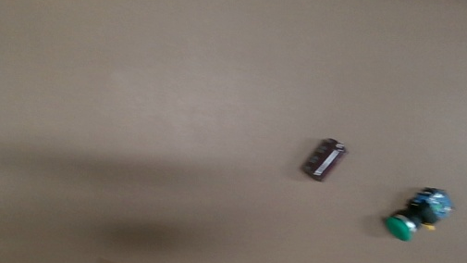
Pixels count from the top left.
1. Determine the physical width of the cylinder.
1.3 inches
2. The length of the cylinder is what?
2.2 inches
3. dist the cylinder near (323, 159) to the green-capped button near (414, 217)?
5.9 inches
